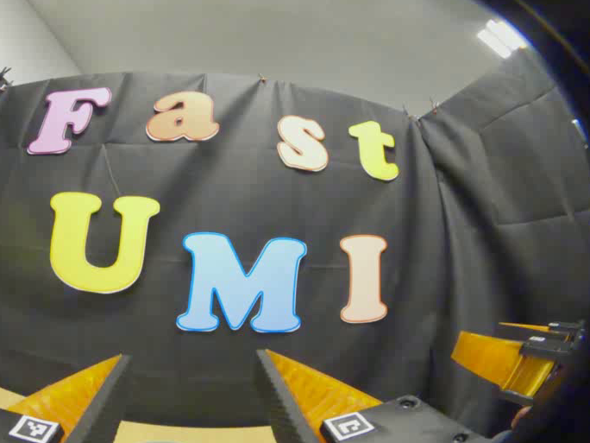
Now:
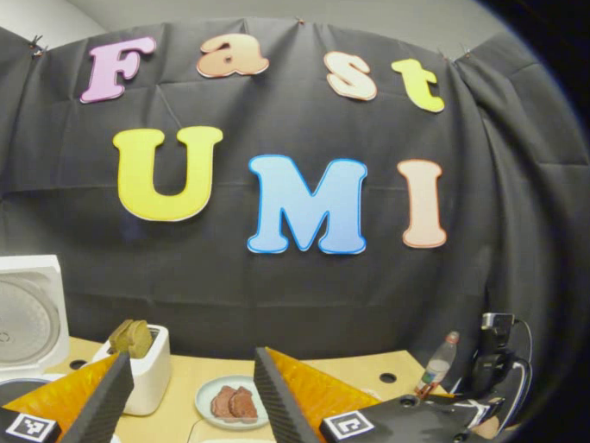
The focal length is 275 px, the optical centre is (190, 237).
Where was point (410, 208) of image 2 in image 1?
[349, 285]
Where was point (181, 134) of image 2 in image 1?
[118, 203]
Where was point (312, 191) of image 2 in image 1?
[247, 271]
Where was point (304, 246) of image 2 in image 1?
[235, 325]
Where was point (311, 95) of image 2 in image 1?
[258, 165]
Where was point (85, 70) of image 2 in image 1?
[39, 117]
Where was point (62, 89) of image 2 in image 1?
[13, 134]
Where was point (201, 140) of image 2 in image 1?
[137, 211]
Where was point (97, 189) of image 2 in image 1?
[30, 250]
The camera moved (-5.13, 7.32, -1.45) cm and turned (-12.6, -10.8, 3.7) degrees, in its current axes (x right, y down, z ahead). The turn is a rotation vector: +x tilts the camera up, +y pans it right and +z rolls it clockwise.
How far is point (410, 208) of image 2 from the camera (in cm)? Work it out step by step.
Match in image 1: (349, 285)
Lens distortion: too large to triangulate
Depth by eye ≈ 63.9 cm
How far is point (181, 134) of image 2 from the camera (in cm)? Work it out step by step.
Match in image 1: (118, 203)
Lens distortion: too large to triangulate
Depth by eye ≈ 79.9 cm
